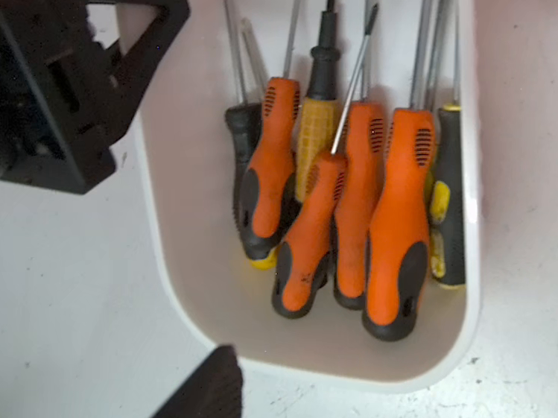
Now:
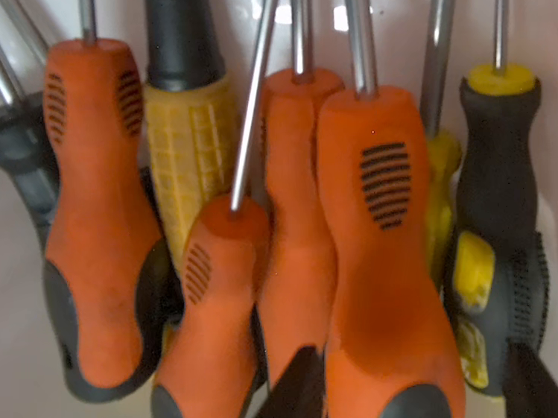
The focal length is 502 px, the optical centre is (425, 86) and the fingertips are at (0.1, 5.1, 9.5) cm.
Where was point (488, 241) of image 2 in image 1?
[448, 186]
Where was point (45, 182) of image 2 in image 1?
[245, 140]
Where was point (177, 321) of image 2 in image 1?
[296, 210]
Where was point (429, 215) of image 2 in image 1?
[430, 167]
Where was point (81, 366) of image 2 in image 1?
[252, 224]
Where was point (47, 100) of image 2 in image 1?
[265, 98]
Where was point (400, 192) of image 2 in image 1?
[427, 150]
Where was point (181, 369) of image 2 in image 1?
[296, 230]
